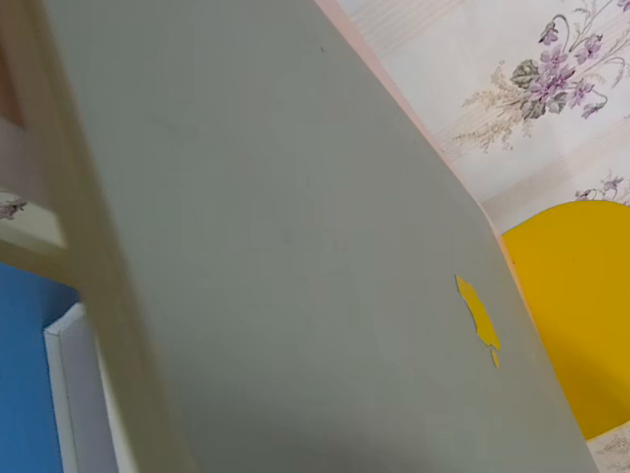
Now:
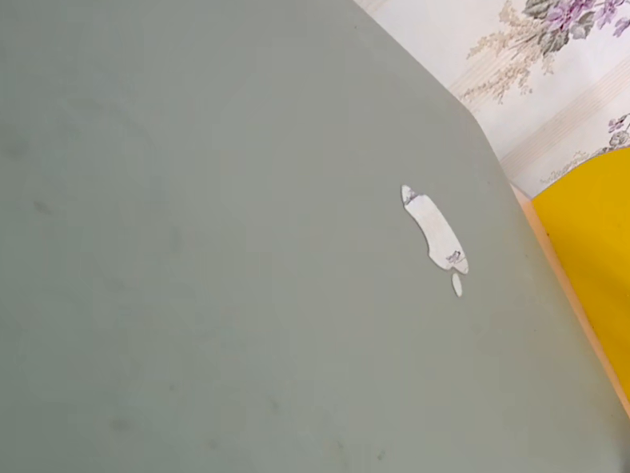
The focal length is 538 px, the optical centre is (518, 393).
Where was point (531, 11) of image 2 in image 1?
[516, 80]
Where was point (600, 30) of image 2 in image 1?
[570, 110]
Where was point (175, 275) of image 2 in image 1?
[268, 32]
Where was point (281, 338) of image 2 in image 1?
[317, 104]
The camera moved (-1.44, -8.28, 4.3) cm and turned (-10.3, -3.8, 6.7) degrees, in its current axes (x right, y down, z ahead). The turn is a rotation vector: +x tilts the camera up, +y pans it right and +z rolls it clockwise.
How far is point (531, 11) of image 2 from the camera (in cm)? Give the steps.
Same point in image 1: (516, 80)
Lens distortion: small, but non-square pixels can throw off triangulation
Depth ≈ 34.8 cm
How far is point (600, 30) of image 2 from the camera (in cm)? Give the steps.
Same point in image 1: (570, 110)
Lens distortion: small, but non-square pixels can throw off triangulation
Depth ≈ 39.4 cm
